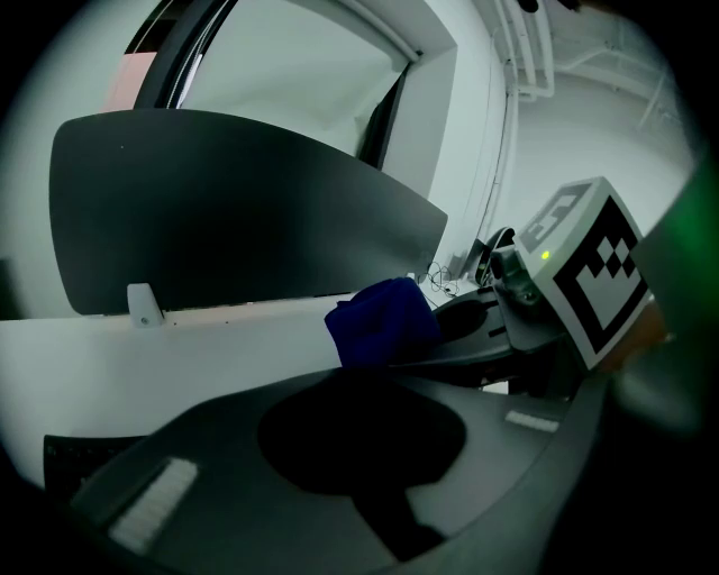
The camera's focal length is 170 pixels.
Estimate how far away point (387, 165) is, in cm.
58.6
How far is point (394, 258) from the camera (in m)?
0.398
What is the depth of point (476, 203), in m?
0.899
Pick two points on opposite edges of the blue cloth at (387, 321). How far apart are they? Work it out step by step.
Real span ≈ 7.8 cm
Endpoints: (336, 343), (428, 305)
Span in the image = √((428 - 336)² + (343 - 305)²) = 100 px
